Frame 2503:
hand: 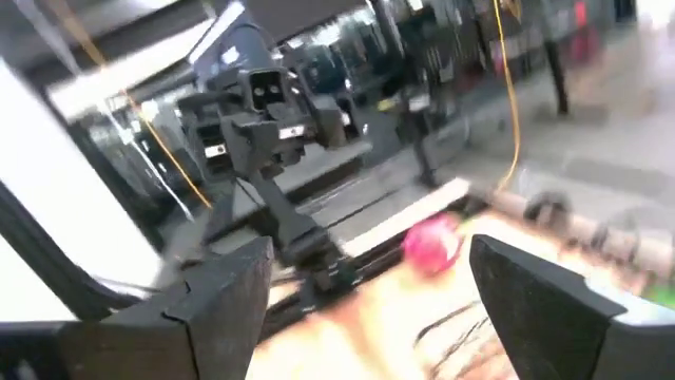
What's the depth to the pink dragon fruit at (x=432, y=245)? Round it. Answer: 0.6 m
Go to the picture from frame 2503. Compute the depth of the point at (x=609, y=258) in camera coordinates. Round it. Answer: 0.5 m
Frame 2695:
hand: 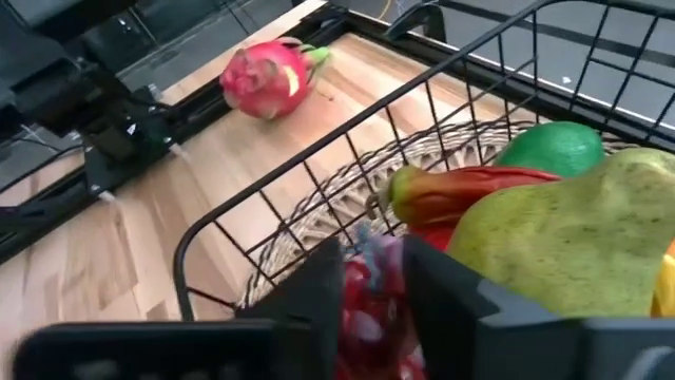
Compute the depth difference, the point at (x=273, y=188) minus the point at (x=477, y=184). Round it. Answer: 0.2 m
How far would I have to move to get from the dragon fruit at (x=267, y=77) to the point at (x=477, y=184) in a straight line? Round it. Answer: 0.3 m
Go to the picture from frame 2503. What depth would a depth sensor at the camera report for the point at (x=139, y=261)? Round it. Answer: 3.3 m
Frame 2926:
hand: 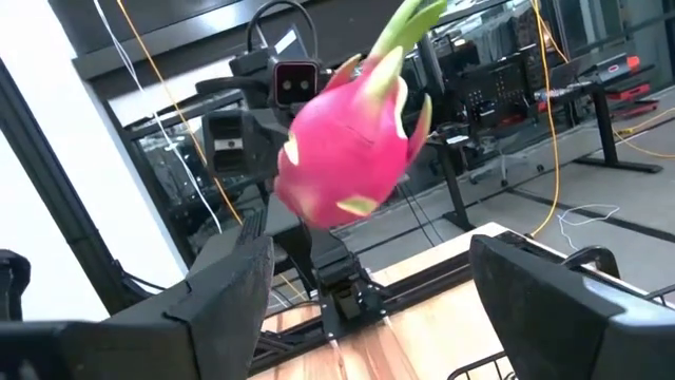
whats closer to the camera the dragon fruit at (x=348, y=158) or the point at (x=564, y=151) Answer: the dragon fruit at (x=348, y=158)
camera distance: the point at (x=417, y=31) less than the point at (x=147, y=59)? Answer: yep
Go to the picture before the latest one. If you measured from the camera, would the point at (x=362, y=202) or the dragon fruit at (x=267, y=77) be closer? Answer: the point at (x=362, y=202)
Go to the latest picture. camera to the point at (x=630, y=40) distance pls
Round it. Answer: 3.9 m
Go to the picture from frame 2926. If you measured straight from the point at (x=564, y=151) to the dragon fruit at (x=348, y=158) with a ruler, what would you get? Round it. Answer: 4.1 m
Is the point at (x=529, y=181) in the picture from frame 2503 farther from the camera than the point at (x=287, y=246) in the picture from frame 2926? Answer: yep
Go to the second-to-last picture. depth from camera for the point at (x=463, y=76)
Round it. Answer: 0.4 m
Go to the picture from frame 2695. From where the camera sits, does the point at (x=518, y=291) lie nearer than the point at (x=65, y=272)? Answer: yep
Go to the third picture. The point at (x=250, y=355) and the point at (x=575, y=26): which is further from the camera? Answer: the point at (x=575, y=26)
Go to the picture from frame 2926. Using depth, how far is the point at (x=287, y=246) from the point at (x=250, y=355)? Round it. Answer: 0.9 m
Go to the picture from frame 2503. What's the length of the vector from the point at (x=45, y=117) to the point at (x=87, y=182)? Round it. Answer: 0.6 m
